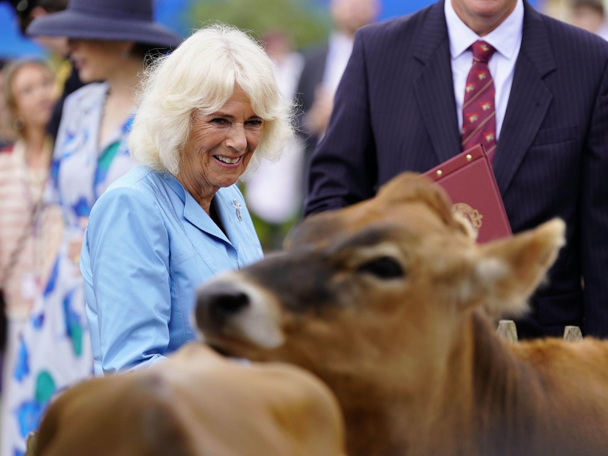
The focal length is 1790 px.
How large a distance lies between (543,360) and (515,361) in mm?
280

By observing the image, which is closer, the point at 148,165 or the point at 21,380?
the point at 148,165

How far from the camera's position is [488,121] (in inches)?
280

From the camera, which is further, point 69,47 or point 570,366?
point 69,47

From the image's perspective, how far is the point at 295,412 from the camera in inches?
126

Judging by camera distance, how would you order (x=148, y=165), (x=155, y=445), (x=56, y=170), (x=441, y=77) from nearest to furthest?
(x=155, y=445) → (x=148, y=165) → (x=441, y=77) → (x=56, y=170)

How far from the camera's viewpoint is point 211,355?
341 centimetres

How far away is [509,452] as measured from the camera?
15.1 ft

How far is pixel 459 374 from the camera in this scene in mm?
4487

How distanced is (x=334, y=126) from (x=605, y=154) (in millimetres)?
1170

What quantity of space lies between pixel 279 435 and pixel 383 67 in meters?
4.55

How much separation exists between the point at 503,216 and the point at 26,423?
4.74m

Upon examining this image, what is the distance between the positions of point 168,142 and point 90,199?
332 cm

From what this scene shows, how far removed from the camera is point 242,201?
7286 millimetres

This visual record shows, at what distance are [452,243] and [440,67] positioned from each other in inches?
118

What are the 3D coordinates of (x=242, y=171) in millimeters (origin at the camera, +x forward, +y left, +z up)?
(6497, 225, 205)

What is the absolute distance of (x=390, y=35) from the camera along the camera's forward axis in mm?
7588

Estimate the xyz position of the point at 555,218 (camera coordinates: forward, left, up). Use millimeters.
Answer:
(6762, -952, 36)

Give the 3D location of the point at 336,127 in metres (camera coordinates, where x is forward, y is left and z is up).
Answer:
(7.49, -0.13, 0.42)

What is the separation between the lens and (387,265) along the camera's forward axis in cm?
415

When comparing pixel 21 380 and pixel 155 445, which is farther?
pixel 21 380

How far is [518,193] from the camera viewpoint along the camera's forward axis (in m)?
6.95

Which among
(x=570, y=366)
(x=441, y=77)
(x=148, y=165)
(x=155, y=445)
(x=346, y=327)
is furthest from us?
(x=441, y=77)
